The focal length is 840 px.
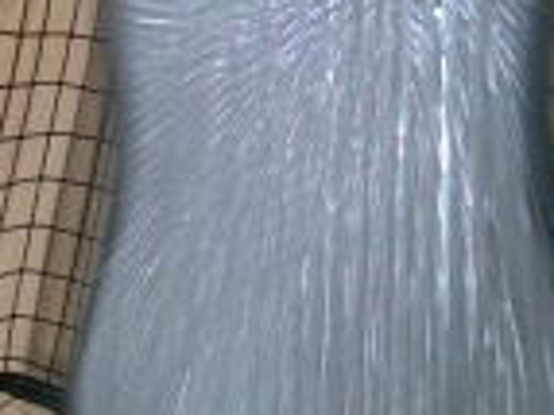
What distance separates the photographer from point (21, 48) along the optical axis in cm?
22.5

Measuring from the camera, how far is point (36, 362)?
9.44 inches

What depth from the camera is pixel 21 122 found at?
9.01 inches

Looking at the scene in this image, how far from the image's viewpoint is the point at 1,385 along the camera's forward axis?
23.6 cm

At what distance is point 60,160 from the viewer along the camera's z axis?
0.749ft

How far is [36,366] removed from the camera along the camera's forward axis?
0.24 m

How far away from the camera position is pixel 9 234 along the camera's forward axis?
23.5cm

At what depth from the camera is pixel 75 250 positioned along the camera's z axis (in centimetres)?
23.2
